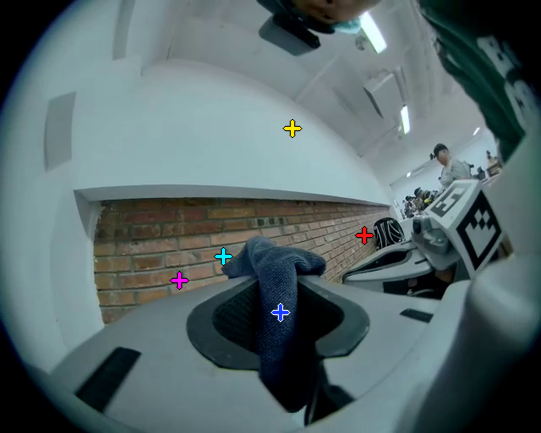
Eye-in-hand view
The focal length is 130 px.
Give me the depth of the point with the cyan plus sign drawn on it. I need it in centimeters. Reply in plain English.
48.7 cm, roughly.
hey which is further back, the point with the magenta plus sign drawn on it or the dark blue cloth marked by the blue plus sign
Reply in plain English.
The point with the magenta plus sign drawn on it sits farther back.
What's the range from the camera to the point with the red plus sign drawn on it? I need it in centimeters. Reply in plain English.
Roughly 132.4 cm from the viewpoint.
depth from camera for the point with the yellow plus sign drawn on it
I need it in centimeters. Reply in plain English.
The camera is 99.5 cm from the point with the yellow plus sign drawn on it.
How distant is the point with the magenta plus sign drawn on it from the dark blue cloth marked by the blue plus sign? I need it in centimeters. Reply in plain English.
My estimate is 46.7 cm.
